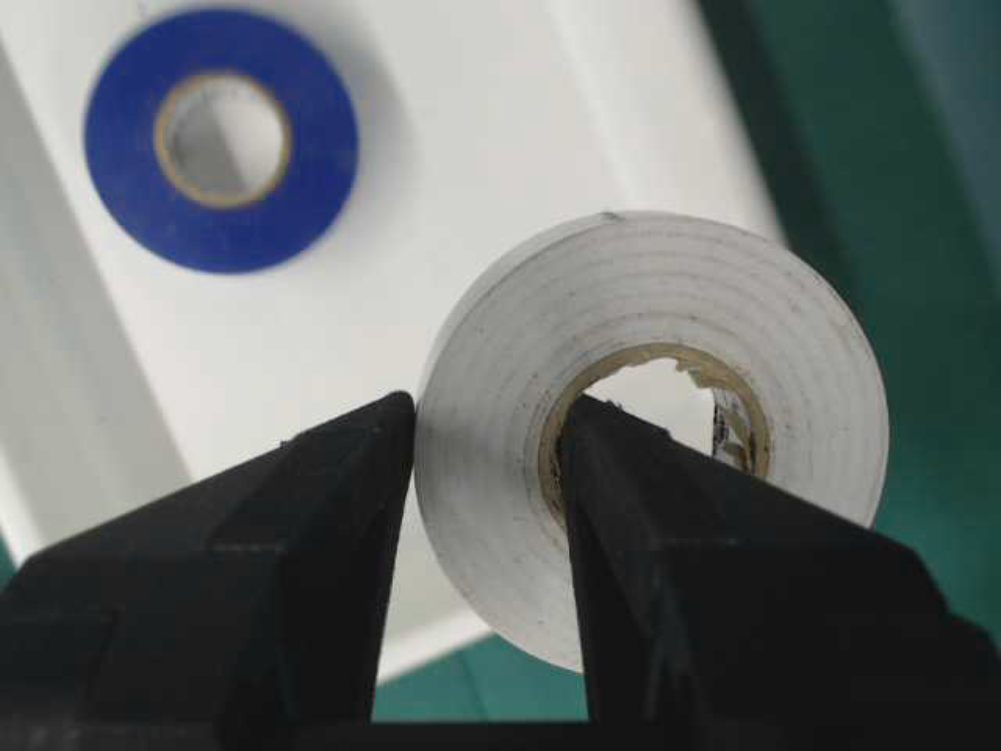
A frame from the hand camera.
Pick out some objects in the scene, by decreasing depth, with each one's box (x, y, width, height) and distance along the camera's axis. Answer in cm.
white tray: [0, 0, 776, 677], 29.4 cm
blue tape roll: [84, 11, 274, 261], 27.2 cm

